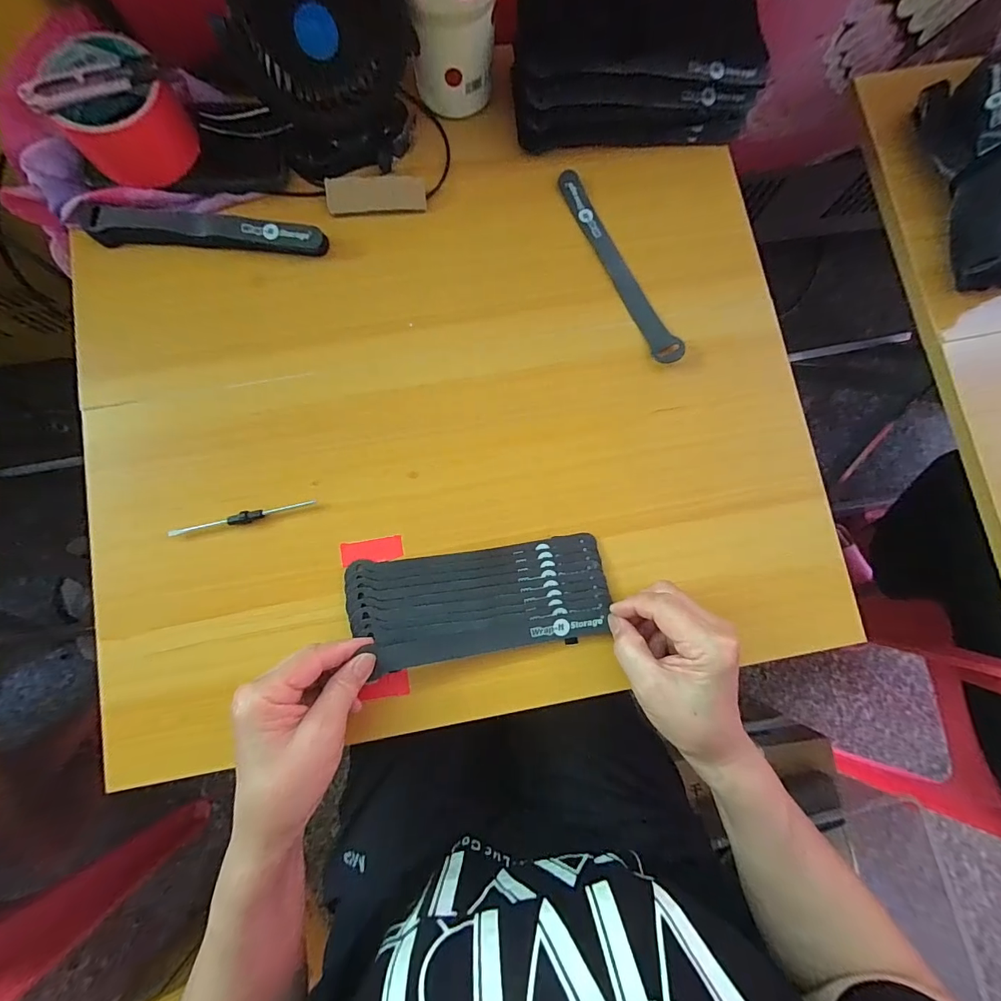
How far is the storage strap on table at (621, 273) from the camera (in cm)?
37.1
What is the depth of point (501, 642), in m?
0.33
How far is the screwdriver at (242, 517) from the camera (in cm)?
33.9
